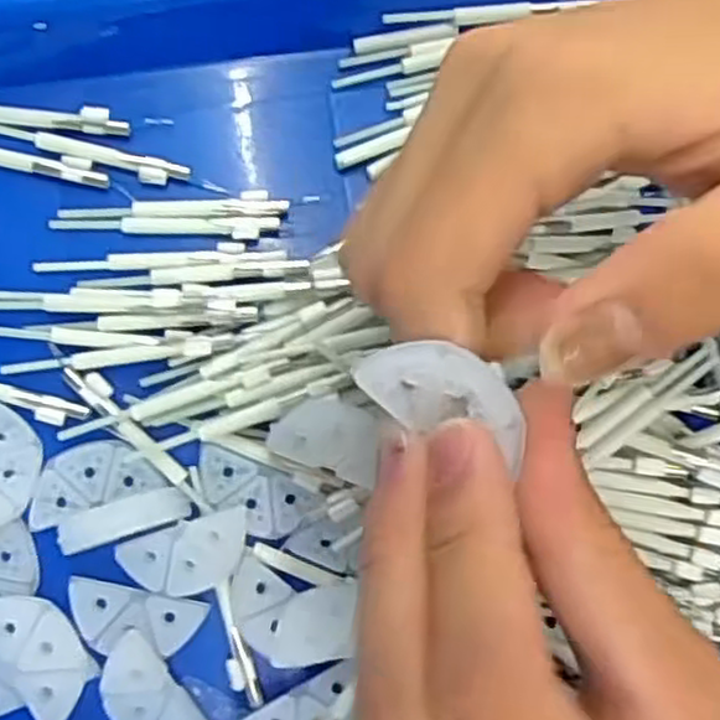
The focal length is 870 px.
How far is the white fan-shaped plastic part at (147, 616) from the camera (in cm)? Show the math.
Edge pixels: (68, 589), (206, 618)
True size ≈ 4.0 cm
Size in pixels = √((206 − 68)² + (618 − 589)²) = 141 px
Depth = focal length × true size ÷ size in pixels = 870 × 4.0 ÷ 141 = 24.7 cm
